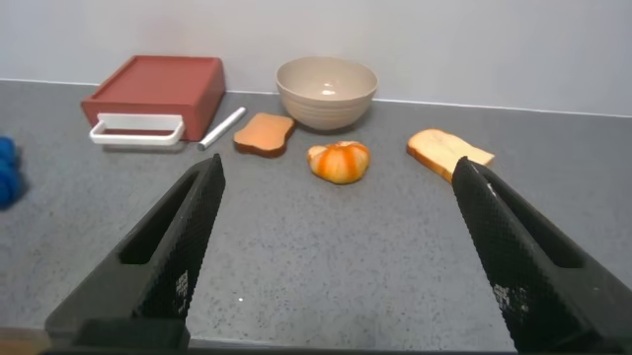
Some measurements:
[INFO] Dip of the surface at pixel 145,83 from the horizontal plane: 0°
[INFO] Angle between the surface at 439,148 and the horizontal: 0°
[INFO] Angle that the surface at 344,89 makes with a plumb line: 33°
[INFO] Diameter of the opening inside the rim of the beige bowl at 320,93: 18.7 centimetres
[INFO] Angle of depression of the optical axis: 41°
